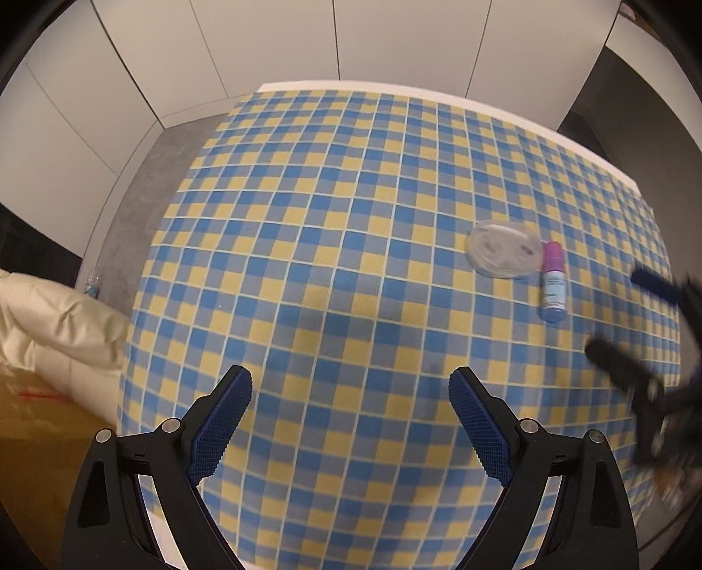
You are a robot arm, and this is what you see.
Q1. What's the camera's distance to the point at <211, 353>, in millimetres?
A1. about 139 millimetres

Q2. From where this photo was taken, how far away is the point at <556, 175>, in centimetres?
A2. about 17.1 centimetres

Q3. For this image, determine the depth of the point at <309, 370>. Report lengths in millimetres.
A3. about 136 millimetres

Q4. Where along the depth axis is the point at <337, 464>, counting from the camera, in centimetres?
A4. about 12.1 centimetres

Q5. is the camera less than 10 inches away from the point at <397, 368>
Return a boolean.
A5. true

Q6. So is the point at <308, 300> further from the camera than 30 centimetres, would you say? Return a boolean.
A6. false

